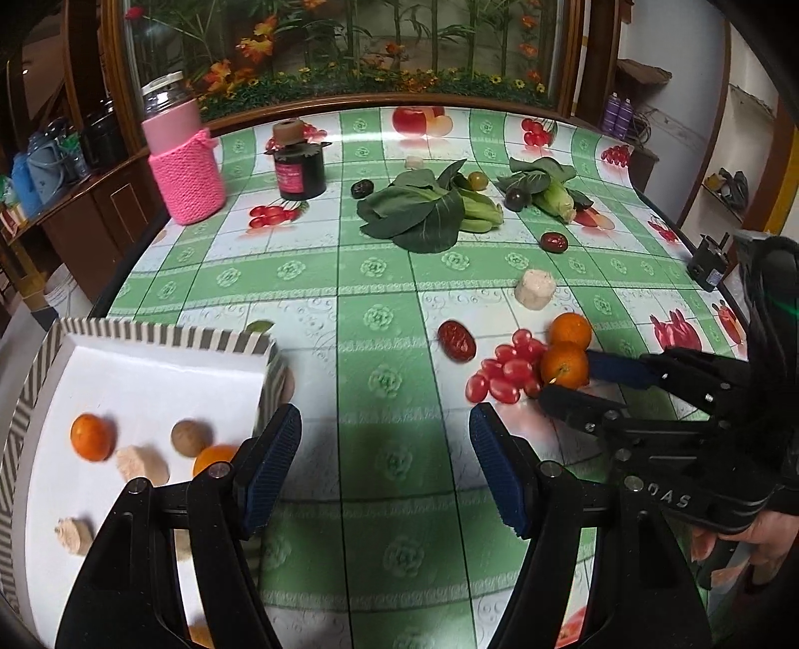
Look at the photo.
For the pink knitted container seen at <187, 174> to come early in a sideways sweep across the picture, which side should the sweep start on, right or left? Left.
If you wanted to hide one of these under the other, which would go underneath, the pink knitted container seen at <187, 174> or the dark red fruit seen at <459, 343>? The dark red fruit.
